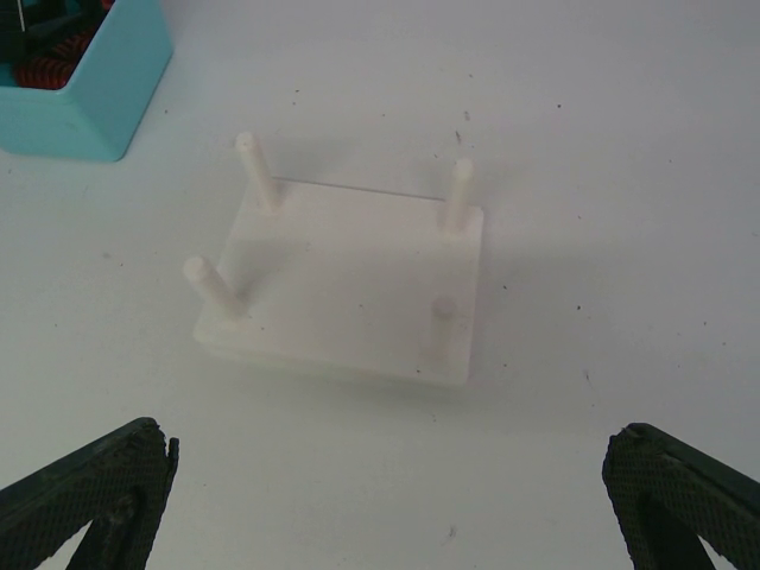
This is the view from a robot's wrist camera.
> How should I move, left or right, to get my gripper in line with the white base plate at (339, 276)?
I'm going with left.
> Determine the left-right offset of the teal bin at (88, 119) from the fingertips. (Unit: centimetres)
My estimate is 20.2 centimetres left.
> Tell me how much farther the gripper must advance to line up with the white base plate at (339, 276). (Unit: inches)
Looks like 7.7 inches.
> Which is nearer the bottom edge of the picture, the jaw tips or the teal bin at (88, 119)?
The jaw tips are nearer the bottom of the picture than the teal bin at (88, 119).
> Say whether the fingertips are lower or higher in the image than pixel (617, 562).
In the image, the fingertips appear higher than pixel (617, 562).
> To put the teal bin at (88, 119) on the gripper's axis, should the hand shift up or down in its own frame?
You'd move up.
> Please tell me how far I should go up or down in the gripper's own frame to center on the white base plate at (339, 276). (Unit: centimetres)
You'd move 5.2 centimetres down.
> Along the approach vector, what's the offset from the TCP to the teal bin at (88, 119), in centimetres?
26.3 centimetres ahead.
